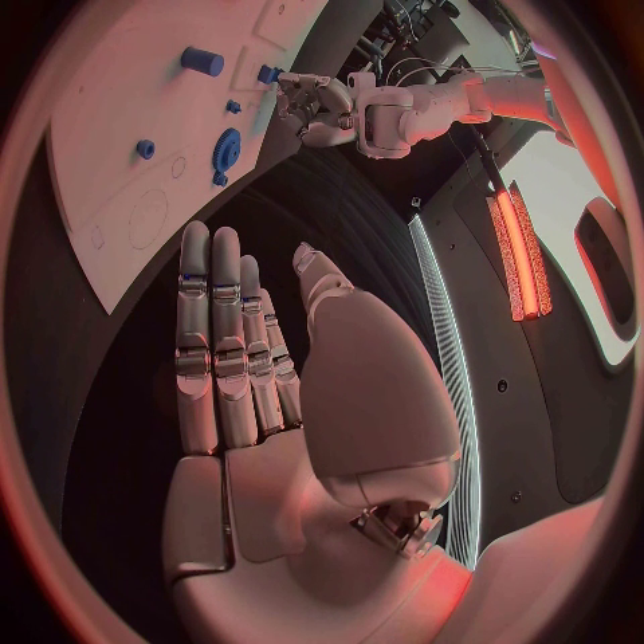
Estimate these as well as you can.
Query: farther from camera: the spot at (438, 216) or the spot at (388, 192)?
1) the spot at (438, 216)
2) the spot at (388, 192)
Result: 2)
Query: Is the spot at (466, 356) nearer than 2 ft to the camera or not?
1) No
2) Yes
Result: 1)
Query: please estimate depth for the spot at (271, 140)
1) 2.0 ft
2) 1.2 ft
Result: 2)
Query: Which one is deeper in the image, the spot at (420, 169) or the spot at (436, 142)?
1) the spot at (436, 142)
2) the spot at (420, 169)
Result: 2)
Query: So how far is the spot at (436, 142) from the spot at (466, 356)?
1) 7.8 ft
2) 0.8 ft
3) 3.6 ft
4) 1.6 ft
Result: 1)
